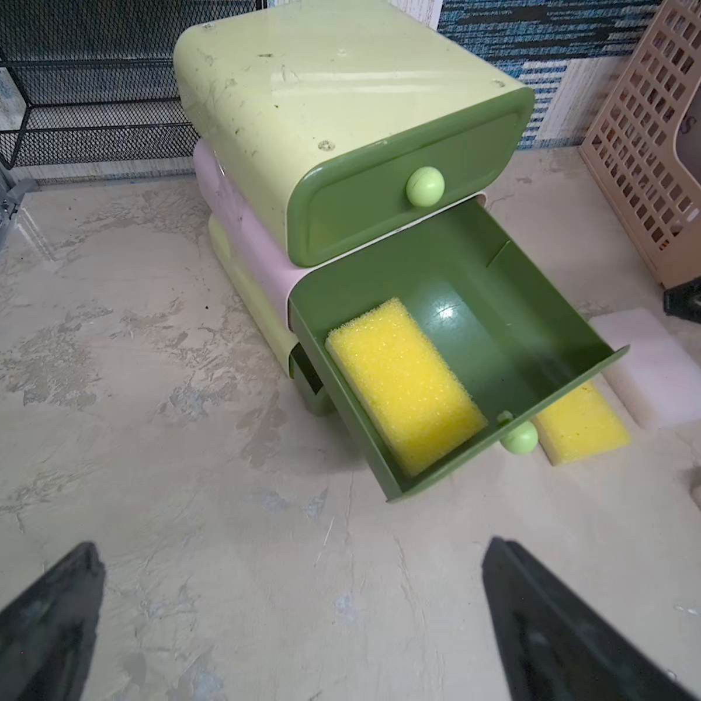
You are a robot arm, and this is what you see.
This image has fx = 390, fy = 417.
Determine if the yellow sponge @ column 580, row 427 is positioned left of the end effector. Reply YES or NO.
NO
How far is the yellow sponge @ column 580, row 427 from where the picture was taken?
34.5 cm
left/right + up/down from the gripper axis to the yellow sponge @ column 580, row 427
right 24.8 cm, then down 13.1 cm
